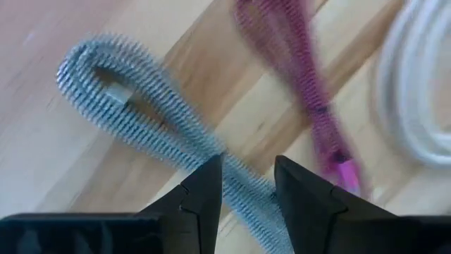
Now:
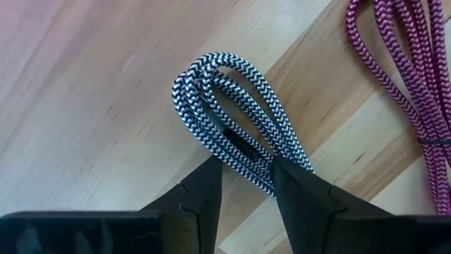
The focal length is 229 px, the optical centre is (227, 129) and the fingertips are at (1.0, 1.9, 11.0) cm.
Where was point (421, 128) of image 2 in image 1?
[306, 101]
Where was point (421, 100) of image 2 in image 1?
[303, 80]
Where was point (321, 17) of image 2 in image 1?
[213, 5]
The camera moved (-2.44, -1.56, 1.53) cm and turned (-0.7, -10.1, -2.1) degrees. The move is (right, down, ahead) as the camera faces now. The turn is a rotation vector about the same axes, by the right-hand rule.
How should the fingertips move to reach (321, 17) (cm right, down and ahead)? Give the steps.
Same point in image 1: (213, 5)
Lens distortion: small
Corrected for the turn = (213, 5) rotated by (0.7, 10.1, 2.1) degrees = (258, 1)
Disparity in x = 258 − 321 = -63 px
Pixels from centre = 258 − 227 = 31 px
Depth = (focal length × move right − pixels from centre × move ahead) ÷ disparity = (229 × (-2.44) − 31 × 1.53) ÷ (-63) = (-558.76 − 47.43) ÷ (-63) = -606.19 ÷ (-63) = 9.6 cm
Right of the camera = (x − centre x) × depth ÷ focal length = (321 − 227) × 9.6 ÷ 229 = 3.9 cm
Down from the camera = (y − centre y) × depth ÷ focal length = (17 − 129) × 9.6 ÷ 229 = -4.7 cm
Offset = (right, down, depth) − fingertips = (3.9, -4.7, 9.6) − (1.0, 1.9, 11.0) = (2.9, -6.6, -1.4) cm
Between the fingers? no
